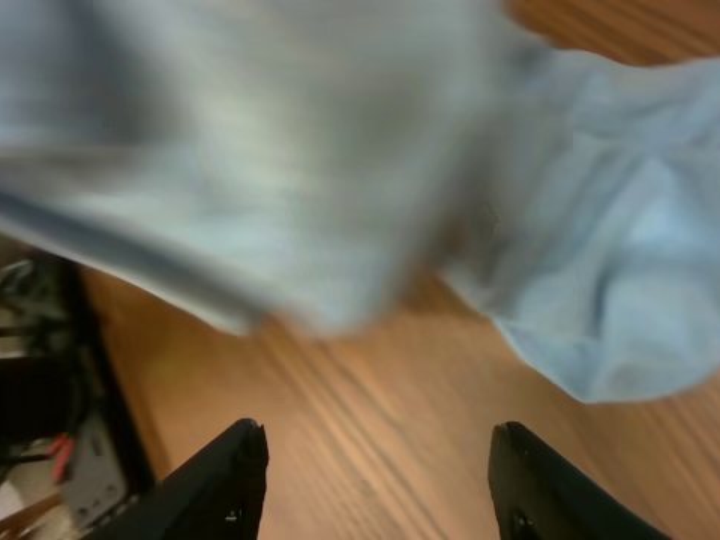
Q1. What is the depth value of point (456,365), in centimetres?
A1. The depth is 27.1 cm.

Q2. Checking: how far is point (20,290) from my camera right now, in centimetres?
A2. Looks like 42.6 cm.

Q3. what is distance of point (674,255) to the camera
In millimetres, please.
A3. 224 mm from the camera.

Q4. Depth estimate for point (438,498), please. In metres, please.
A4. About 0.269 m.

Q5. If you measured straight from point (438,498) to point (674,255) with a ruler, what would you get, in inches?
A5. Best guess: 6.9 in.

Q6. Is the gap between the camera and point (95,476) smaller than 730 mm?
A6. Yes

